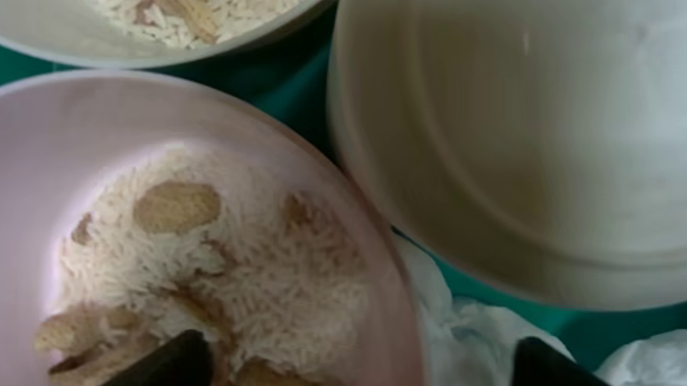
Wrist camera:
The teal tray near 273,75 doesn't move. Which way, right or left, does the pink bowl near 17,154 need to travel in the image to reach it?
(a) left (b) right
b
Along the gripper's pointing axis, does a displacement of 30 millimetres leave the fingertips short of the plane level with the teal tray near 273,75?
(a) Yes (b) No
a
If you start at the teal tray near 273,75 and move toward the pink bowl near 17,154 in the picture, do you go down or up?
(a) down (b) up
a
